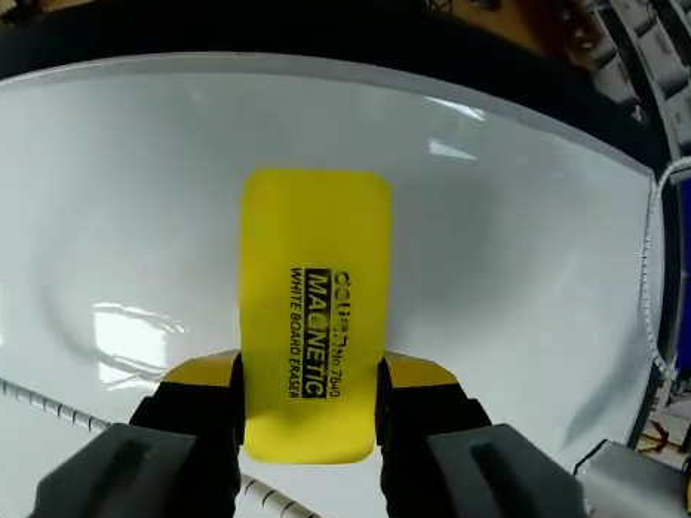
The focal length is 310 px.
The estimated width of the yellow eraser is 4.4 centimeters.
